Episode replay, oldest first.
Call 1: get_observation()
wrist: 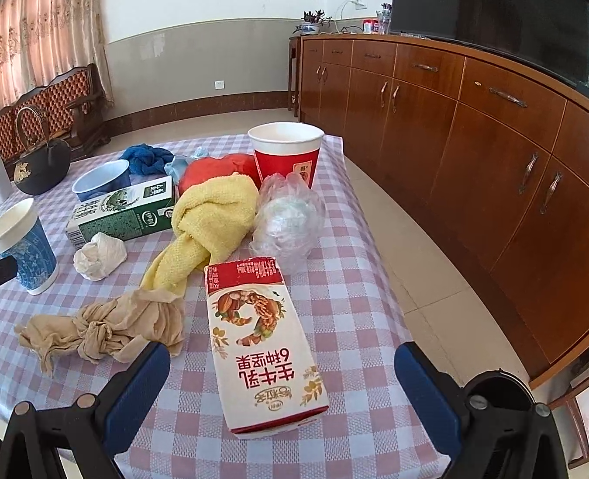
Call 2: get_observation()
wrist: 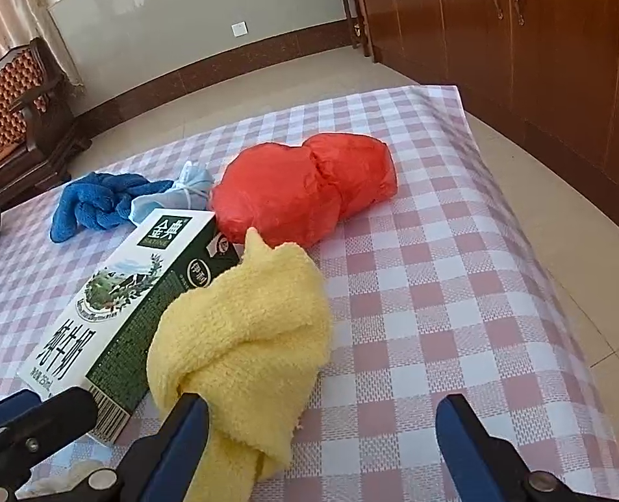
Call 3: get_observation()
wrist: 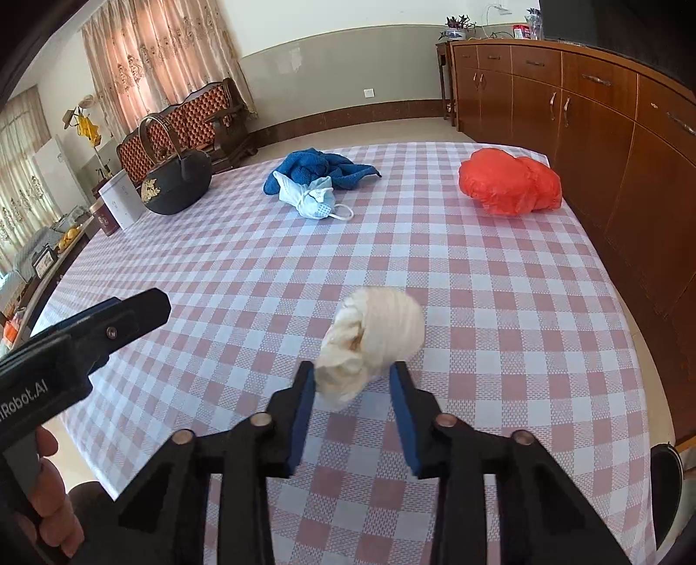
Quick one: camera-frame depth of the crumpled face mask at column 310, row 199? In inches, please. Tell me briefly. Roughly 8.9 inches from the viewpoint.
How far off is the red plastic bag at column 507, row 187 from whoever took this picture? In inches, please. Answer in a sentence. The camera is 6.6 inches from the red plastic bag at column 507, row 187.
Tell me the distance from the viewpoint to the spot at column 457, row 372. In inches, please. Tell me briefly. About 5.0 inches from the camera.
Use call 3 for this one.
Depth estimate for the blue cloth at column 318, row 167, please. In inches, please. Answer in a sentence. It's roughly 10.5 inches from the lens.
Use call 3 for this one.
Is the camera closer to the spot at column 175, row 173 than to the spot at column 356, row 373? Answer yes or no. no
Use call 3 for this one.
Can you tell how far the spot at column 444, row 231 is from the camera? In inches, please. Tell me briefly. 7.9 inches from the camera.
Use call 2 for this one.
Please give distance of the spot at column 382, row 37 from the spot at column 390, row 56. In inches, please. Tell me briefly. Roughly 4.2 inches in a straight line.
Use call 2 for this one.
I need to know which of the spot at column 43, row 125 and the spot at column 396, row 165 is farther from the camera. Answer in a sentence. I'd go with the spot at column 43, row 125.
